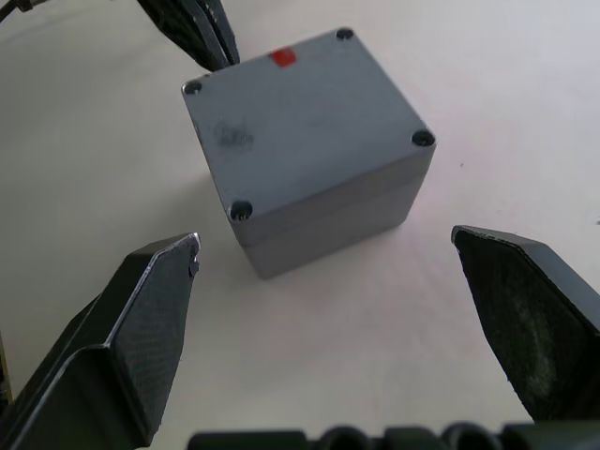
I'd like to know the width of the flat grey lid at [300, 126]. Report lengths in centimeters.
Something like 7.2 cm.
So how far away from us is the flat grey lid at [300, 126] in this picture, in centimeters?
Roughly 12.8 cm from the viewpoint.
